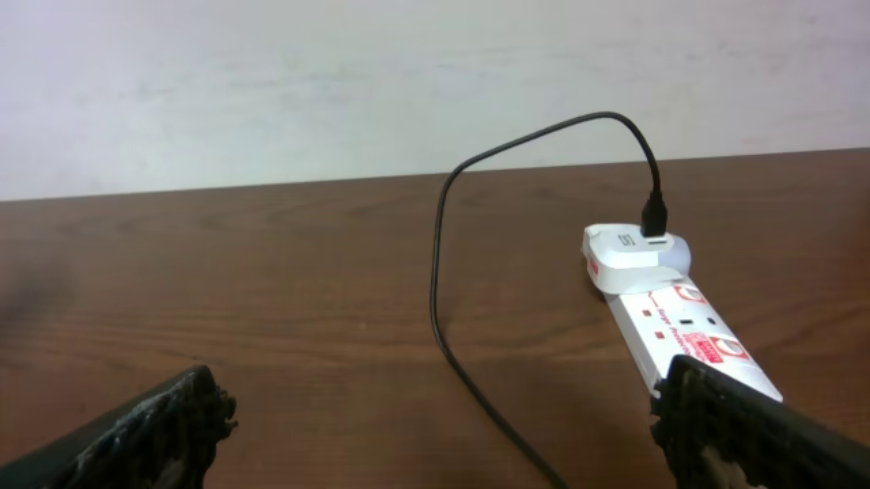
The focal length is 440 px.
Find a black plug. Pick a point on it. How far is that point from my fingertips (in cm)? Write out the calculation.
Where the fingertips would meet: pixel (430, 404), depth ≈ 9.5 cm
Black plug: pixel (654, 216), depth ≈ 32.6 cm
Ahead = object depth − fingertip depth = 32.6 − 9.5 = 23.1 cm
Right of the fingertips ≈ 16.6 cm
Down from the fingertips ≈ -5.4 cm
Total distance = √(ahead² + right² + down²) = √(23.1² + 16.6² + (-5.4)²) = 29.0 cm
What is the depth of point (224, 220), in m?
0.55
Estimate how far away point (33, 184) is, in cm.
65.6
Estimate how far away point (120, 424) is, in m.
0.07
